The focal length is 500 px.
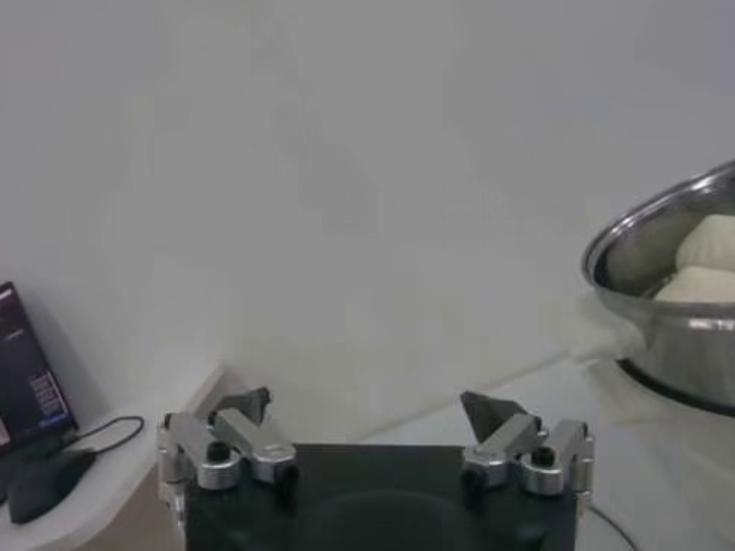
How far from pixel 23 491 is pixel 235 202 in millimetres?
440

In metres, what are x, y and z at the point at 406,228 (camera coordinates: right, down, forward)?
(0.053, -0.066, 0.700)

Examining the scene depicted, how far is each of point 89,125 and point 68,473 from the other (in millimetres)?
495

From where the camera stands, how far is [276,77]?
0.682m

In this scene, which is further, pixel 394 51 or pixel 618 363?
pixel 394 51

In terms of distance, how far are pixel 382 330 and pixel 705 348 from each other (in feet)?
1.565

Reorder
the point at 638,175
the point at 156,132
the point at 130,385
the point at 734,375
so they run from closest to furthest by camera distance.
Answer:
the point at 734,375 → the point at 638,175 → the point at 156,132 → the point at 130,385

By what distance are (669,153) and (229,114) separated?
587 mm

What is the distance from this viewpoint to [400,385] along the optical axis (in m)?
0.743

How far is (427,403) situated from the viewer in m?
0.743

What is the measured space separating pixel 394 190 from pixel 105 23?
482 millimetres

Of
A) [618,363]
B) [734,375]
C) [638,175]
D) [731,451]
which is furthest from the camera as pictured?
[638,175]

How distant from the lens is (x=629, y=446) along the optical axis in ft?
1.649

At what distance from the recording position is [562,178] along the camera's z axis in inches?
26.10

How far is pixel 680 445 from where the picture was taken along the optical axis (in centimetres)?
34.8

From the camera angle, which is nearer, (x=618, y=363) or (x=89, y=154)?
(x=618, y=363)

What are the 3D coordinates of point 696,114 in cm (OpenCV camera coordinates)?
(40.7, -19.9, 62.8)

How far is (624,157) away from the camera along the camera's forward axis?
64.8 centimetres

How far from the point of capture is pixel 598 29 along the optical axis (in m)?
0.623

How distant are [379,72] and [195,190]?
0.314 metres

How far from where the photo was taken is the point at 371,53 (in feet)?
2.170

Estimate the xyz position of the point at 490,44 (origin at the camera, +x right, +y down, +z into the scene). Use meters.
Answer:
(0.156, -0.296, 0.642)
